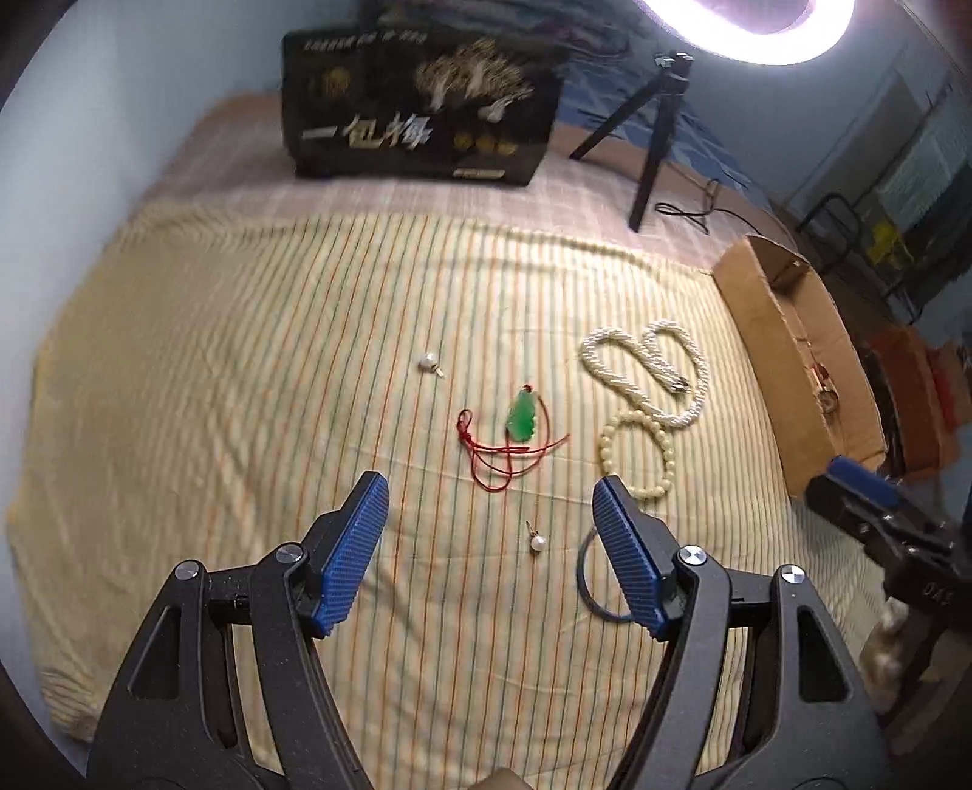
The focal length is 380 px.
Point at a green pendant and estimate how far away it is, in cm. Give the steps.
Position in the image: (521, 420)
Edge pixels: (520, 442), (522, 389)
Apparent span = √((522 - 520)² + (442 - 389)²) = 53 px
Physical span ≈ 3.3 cm
Depth = focal length × physical span / apparent span = 380 × 3.3 / 53 = 23.7 cm
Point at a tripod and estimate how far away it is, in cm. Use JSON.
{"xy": [663, 83], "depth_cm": 24.5}
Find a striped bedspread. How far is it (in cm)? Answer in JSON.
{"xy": [228, 369], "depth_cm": 19.5}
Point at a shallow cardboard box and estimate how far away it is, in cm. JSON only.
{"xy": [781, 330], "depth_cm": 24.9}
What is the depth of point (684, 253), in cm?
35.3
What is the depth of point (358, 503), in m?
0.09
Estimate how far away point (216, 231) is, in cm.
23.4
